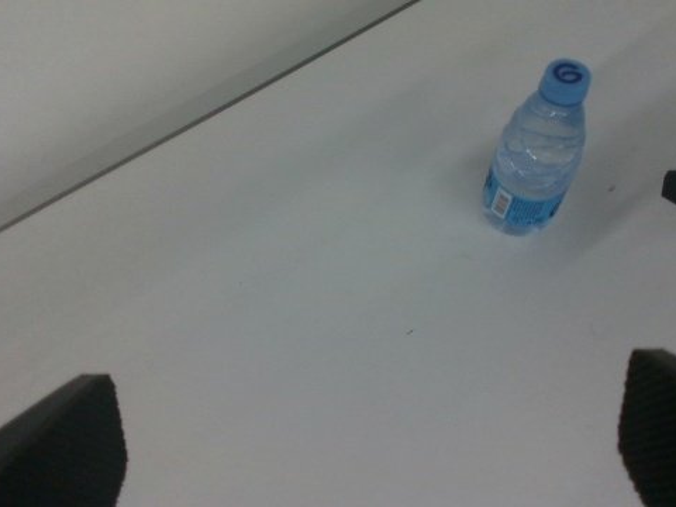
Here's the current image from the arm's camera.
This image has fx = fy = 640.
Input: Can you tell me which is farther away, pixel (578,344) or pixel (361,82)?
Output: pixel (361,82)
Input: Quick one: pixel (487,66) or pixel (185,326), which is farther out from the camera?
Output: pixel (487,66)
Input: From where this photo was taken, how far away is pixel (533,252)?
Output: 54.1 cm
Input: What's the distance to pixel (348,248) from the camera position?
Output: 55.5 cm
Input: For this image, determine the depth of pixel (100,35).
Output: 57.0 cm
Input: Can you measure pixel (348,248) to pixel (487,66)?
Output: 25.1 cm
